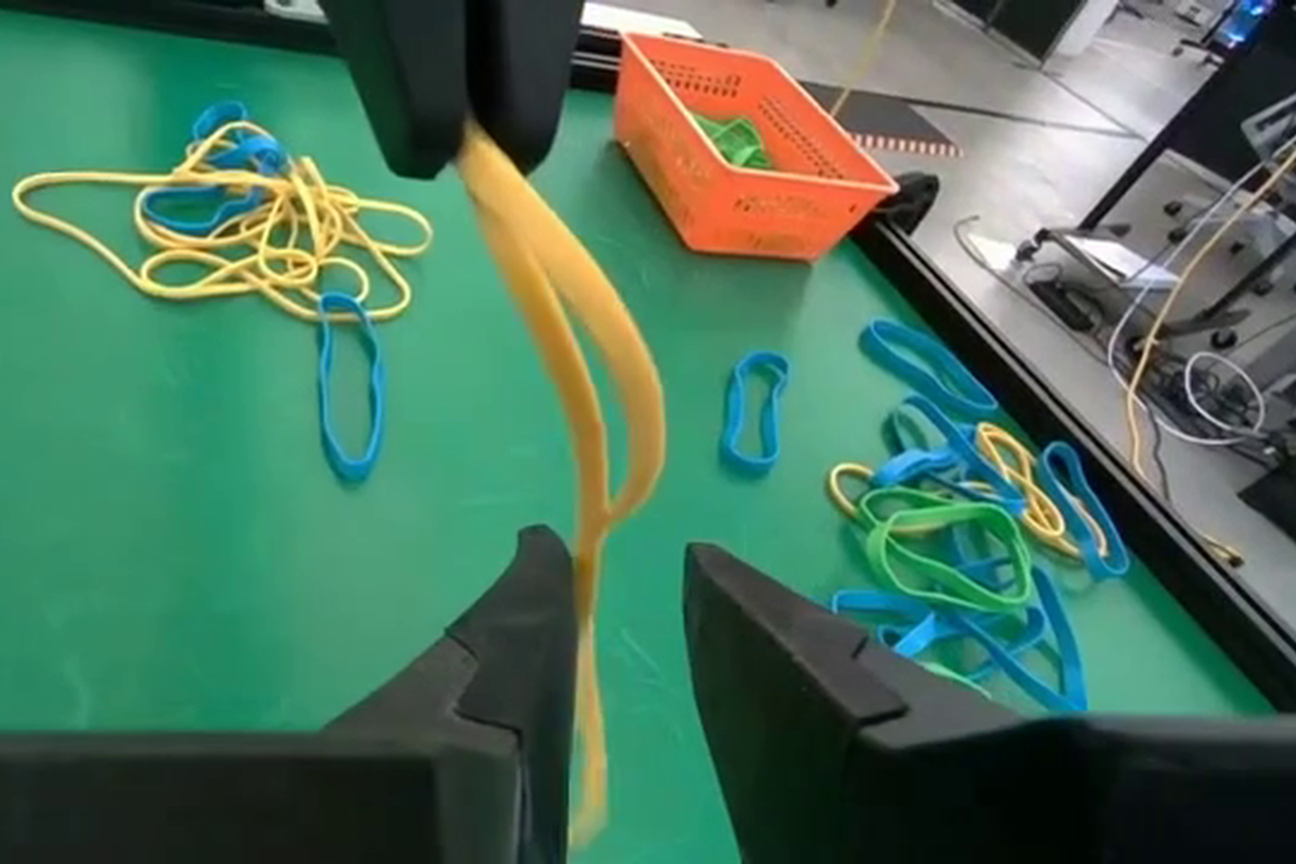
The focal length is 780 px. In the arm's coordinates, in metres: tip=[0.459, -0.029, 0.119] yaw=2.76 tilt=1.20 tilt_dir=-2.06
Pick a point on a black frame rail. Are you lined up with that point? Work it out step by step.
Black frame rail: at (1261, 644)
Going straight down, the gripper lands at: (474, 857)
Error right in the image ≈ 0.308 m
Error up in the image ≈ 0.103 m
Image right, in the arm's axes = (cos(yaw), sin(yaw)) = (cos(2.76), sin(2.76)) = (-0.928, 0.372)
Image up, in the arm's axes = (-sin(yaw), cos(yaw)) = (-0.372, -0.928)
Move = error right × image right + error up × image up = 0.308 × (-0.928, 0.372) + 0.103 × (-0.372, -0.928) = (-0.324, 0.019) m
Goal = tip + move = (0.459, -0.029) + (-0.324, 0.019) = (0.135, -0.010) m
Length of the move = √((-0.324)² + 0.019²) = 0.325 m
Lined up (within 0.02 m)? 0.325 ≥ 0.02, so no
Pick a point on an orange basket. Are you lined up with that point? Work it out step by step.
Orange basket: at (776, 214)
Going straight down, the gripper lands at: (474, 857)
Error right in the image ≈ 0.120 m
Error up in the image ≈ 0.299 m
Image right, in the arm's axes = (cos(yaw), sin(yaw)) = (cos(2.76), sin(2.76)) = (-0.928, 0.372)
Image up, in the arm's axes = (-sin(yaw), cos(yaw)) = (-0.372, -0.928)
Move = error right × image right + error up × image up = 0.120 × (-0.928, 0.372) + 0.299 × (-0.372, -0.928) = (-0.223, -0.233) m
Goal = tip + move = (0.459, -0.029) + (-0.223, -0.233) = (0.236, -0.262) m
Length of the move = √((-0.223)² + (-0.233)²) = 0.323 m
Lined up (within 0.02 m)? 0.323 ≥ 0.02, so no
